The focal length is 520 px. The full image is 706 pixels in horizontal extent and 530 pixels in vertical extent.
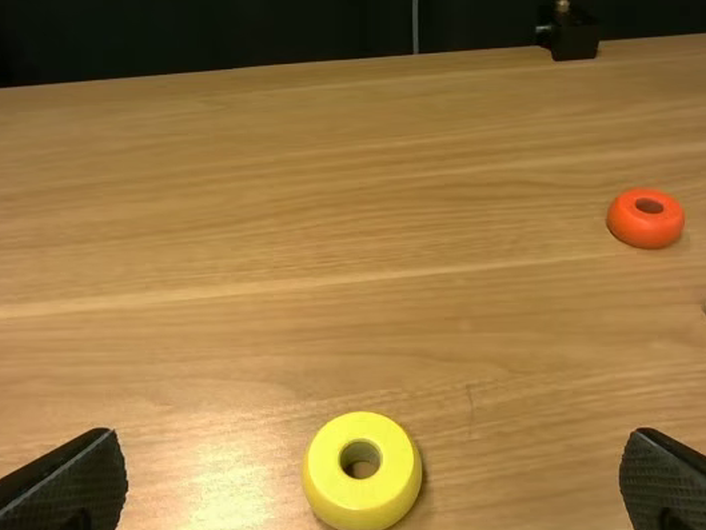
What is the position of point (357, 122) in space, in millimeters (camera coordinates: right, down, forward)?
(4, -126, 464)

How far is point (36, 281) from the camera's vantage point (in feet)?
1.07

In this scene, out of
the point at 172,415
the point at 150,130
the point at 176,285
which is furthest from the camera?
the point at 150,130

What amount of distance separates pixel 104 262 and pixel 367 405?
20.2 cm

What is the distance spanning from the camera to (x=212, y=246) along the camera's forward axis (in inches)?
13.52

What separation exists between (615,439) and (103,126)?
1.575 feet

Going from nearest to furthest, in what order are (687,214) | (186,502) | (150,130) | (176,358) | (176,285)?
(186,502)
(176,358)
(176,285)
(687,214)
(150,130)

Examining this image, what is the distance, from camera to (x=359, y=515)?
0.621 feet

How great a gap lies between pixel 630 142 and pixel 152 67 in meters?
0.51

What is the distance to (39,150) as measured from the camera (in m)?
0.46

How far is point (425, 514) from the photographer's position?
0.20 meters

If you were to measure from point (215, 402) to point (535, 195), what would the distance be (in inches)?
9.99

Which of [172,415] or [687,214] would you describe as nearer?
[172,415]

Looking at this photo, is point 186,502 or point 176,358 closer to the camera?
point 186,502

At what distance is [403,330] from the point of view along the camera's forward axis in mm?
279

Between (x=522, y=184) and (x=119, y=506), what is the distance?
35.0 centimetres

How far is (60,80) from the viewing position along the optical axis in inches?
24.06

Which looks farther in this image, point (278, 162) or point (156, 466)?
point (278, 162)

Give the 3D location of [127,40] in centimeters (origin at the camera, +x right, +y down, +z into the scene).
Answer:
(-25.2, -25.0, 59.1)

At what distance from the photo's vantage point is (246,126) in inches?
18.56

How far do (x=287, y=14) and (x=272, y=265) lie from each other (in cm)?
38.1

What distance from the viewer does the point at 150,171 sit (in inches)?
16.58

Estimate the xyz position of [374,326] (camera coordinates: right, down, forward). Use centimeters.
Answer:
(1.2, 3.3, 28.3)
